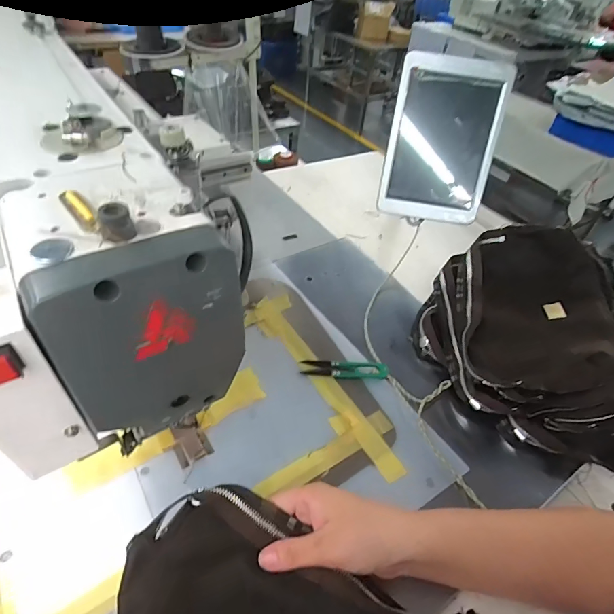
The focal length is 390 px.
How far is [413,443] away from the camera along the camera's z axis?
417 millimetres

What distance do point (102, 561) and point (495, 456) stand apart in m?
0.406

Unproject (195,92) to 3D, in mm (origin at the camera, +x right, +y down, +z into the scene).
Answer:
(-265, -510, 934)

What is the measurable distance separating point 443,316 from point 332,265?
184 mm

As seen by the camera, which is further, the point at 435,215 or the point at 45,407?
the point at 435,215

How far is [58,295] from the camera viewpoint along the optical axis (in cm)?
19.1

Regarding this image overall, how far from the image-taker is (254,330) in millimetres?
518

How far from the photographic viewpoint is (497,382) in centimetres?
40.6

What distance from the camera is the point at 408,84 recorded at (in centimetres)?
53.2

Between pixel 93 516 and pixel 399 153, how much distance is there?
1.866 feet

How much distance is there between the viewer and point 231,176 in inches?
27.85

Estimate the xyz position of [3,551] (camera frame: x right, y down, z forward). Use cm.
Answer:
(-25.0, 20.1, 32.4)

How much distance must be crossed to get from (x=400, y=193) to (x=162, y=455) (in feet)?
1.544

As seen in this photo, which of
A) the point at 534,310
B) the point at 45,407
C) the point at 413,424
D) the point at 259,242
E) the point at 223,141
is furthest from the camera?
the point at 223,141

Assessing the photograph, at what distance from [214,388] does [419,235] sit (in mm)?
541

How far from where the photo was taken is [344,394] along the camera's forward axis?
0.454 meters

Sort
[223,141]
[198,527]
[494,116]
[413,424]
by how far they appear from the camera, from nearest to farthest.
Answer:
[198,527] → [413,424] → [494,116] → [223,141]

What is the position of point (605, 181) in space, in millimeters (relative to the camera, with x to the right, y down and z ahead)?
(1591, -668, 2099)

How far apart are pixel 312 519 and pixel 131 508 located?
0.562ft

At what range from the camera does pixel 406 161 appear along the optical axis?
576 millimetres

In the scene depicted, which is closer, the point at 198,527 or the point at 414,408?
the point at 198,527

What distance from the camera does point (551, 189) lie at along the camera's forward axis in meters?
2.340

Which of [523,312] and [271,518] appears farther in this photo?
[523,312]
